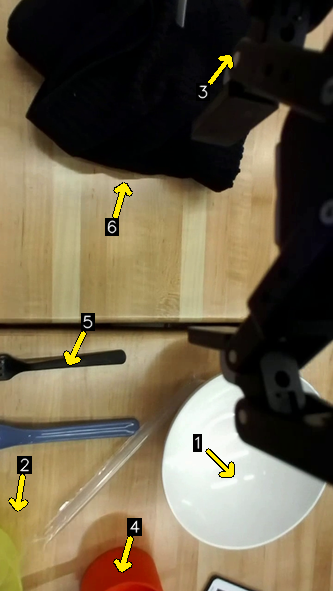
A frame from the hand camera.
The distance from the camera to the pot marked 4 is 33.7 centimeters.
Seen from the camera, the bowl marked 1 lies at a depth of 36.4 centimeters.
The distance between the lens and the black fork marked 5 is 33.7 centimeters.
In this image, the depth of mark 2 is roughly 33.7 centimeters.
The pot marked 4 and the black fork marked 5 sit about 21.2 centimeters from each other.
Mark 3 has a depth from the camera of 30.9 centimeters.
